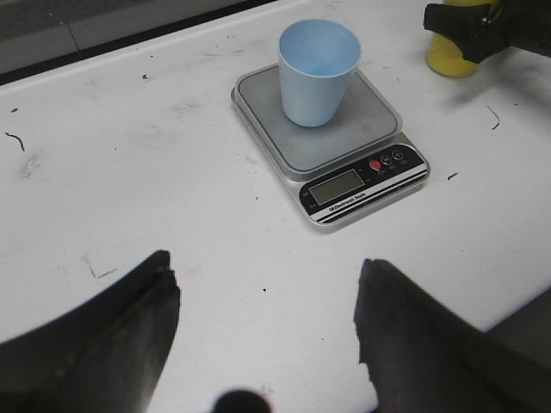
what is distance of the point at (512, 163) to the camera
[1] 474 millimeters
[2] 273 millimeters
[1]
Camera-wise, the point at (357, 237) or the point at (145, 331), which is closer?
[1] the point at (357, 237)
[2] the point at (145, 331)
[2]
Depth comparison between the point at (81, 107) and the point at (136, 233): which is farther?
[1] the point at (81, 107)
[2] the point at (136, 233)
[1]
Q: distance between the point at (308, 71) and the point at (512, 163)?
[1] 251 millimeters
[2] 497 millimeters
[1]
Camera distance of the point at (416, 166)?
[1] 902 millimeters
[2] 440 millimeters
[2]
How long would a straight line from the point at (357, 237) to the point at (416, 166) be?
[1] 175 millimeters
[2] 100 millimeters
[2]
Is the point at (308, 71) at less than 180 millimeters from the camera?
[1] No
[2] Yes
[1]
